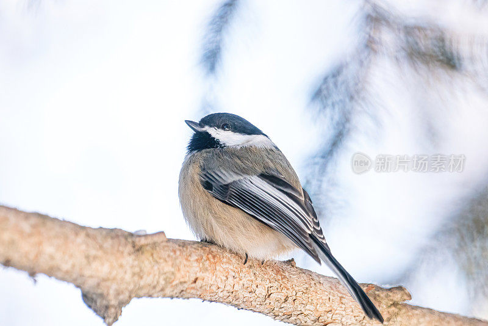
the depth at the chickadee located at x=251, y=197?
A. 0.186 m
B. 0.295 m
B
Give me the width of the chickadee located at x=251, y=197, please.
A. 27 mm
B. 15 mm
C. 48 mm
C
